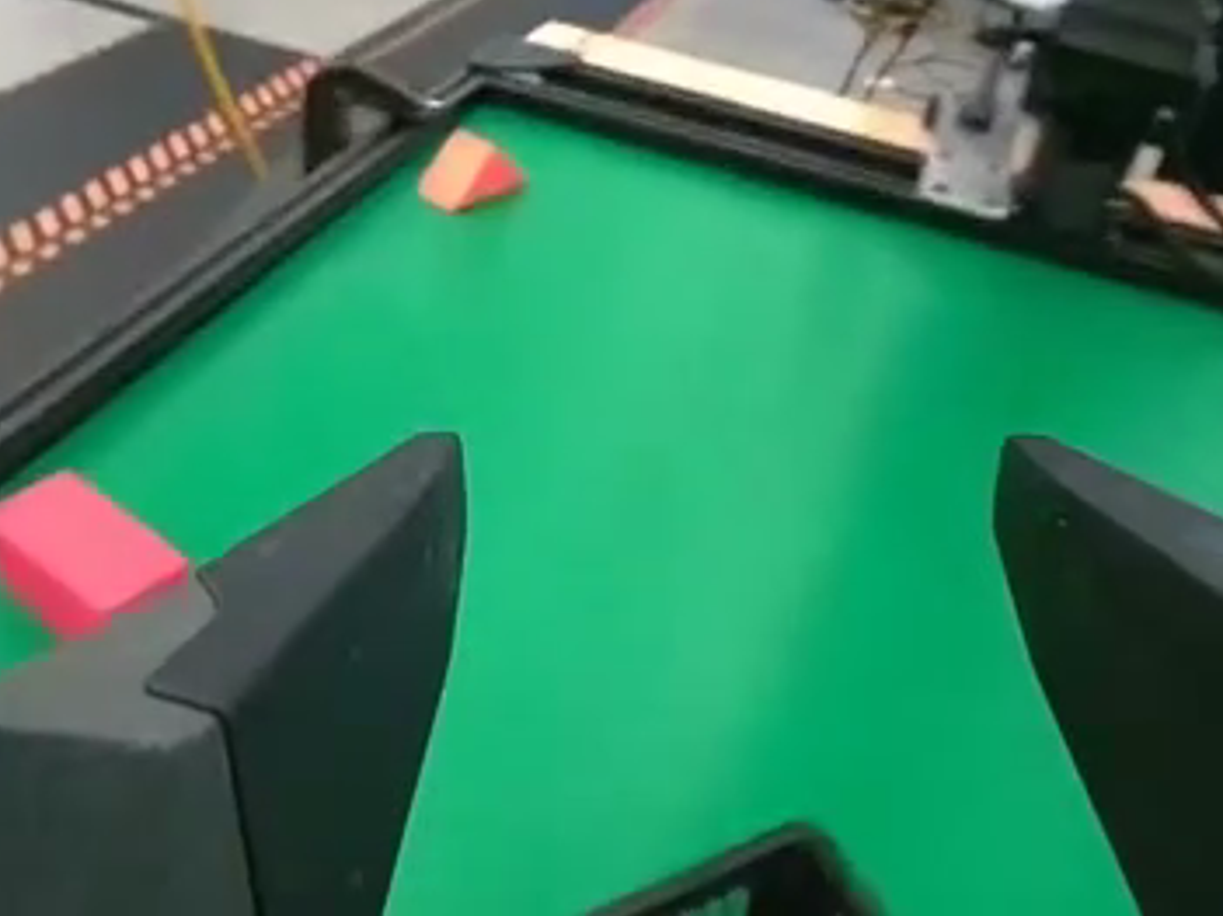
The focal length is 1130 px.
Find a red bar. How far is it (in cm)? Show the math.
Location: (85, 548)
Edges: (5, 590), (130, 514)
Size in the image = sqrt((130 - 5)^2 + (590 - 514)^2) = 146 px
Physical size: about 4.8 cm
Depth = focal length * physical size / size in the image = 1130 * 4.8 / 146 = 37.2 cm
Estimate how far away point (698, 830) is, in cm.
32.6
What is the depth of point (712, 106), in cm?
74.4
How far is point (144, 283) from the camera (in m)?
1.922
